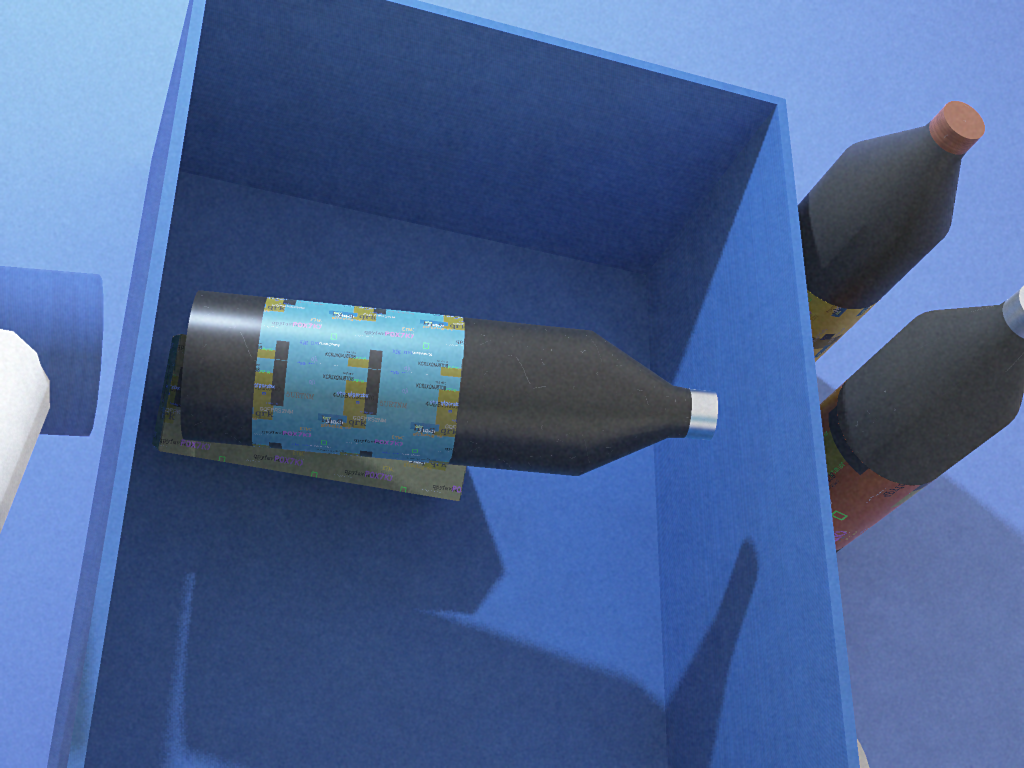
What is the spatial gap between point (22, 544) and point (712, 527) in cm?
44.1

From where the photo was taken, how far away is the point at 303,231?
3.576 ft

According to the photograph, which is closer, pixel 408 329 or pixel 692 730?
pixel 408 329

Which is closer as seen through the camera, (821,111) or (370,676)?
(370,676)

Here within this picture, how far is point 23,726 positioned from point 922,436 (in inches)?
22.37

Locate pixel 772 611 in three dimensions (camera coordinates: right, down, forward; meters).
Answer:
(0.156, 0.136, 0.885)

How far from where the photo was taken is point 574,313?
3.743 feet

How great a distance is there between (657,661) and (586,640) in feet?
0.175

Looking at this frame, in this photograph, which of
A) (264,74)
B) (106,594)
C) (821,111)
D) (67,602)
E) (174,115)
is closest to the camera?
(106,594)

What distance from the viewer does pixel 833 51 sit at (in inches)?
55.41

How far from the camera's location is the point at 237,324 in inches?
32.75

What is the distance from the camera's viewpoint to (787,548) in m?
0.882

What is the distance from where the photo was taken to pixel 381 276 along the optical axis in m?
1.095

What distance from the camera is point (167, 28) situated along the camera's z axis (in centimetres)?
114.2

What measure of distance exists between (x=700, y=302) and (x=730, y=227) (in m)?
0.060

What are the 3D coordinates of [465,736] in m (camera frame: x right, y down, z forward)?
(-0.030, 0.225, 0.943)

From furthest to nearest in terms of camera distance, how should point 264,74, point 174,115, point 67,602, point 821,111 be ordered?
point 821,111, point 264,74, point 67,602, point 174,115

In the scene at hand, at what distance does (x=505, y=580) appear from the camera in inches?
39.67

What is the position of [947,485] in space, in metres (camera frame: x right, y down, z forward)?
(0.351, 0.082, 1.192)

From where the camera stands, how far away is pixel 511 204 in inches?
43.62

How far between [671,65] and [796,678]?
0.657m

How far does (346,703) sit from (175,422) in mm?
205

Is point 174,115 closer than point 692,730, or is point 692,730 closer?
point 174,115
